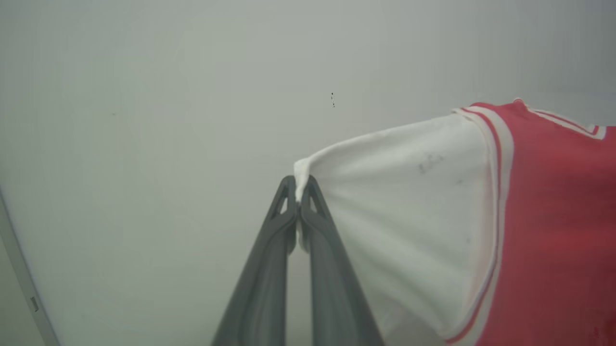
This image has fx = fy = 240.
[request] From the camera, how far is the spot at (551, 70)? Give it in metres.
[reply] 0.561
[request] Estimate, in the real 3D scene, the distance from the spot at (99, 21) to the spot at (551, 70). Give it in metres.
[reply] 1.002
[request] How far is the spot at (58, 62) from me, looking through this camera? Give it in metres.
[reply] 0.402
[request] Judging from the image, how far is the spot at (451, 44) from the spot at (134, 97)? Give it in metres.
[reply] 0.652
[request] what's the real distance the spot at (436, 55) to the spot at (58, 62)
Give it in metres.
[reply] 0.737
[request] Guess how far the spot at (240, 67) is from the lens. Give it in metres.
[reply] 0.445
